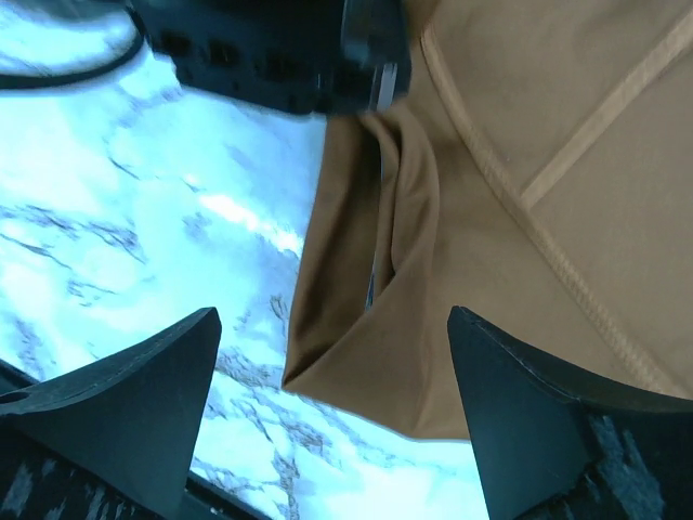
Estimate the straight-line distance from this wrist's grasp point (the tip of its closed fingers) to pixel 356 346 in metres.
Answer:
0.044

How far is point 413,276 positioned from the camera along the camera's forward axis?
6.82 inches

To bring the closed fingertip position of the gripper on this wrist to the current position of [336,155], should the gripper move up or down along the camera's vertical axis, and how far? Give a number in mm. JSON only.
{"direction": "up", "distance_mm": 68}

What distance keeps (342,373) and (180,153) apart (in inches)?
5.39

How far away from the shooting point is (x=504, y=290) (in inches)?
8.12

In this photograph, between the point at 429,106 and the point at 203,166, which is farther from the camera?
the point at 203,166

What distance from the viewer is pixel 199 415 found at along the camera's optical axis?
0.130 m

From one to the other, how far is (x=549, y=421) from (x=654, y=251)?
0.159 metres

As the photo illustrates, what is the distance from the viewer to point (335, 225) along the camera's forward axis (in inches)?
7.97

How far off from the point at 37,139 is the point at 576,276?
28.7cm

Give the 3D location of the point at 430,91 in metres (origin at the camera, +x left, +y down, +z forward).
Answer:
(-0.037, -0.078, 0.192)

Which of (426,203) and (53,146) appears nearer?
(426,203)

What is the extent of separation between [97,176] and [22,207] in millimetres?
53

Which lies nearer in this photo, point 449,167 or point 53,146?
point 449,167

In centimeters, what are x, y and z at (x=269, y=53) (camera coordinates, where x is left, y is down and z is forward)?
(2.0, -5.2, 10.5)

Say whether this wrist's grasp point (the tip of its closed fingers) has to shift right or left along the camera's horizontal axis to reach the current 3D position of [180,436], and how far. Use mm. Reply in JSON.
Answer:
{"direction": "left", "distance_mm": 40}

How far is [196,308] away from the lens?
0.233 m

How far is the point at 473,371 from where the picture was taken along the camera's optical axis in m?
0.122

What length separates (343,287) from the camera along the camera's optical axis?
8.47 inches

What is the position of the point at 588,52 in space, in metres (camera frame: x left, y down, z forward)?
(-0.102, -0.090, 0.180)

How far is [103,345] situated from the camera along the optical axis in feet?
0.813

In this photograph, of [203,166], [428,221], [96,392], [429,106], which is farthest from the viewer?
[203,166]

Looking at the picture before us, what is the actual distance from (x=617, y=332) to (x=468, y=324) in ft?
0.396

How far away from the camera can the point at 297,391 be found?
210mm

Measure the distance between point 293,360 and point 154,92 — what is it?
0.501ft

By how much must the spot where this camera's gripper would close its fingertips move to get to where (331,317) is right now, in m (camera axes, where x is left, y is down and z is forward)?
(0.003, 0.009, 0.070)

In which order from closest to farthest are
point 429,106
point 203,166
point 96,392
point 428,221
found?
point 96,392
point 428,221
point 429,106
point 203,166
